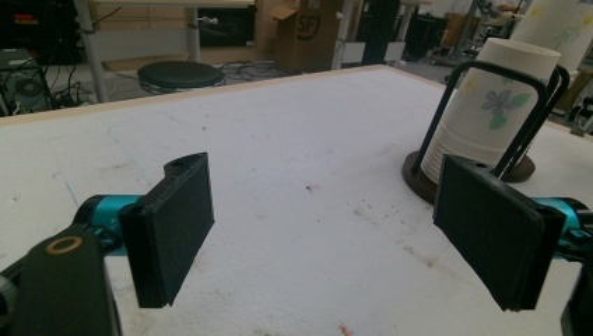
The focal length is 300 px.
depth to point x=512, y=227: 0.07 m
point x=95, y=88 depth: 1.57 m
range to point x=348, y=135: 0.39 m
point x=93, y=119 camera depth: 0.34 m
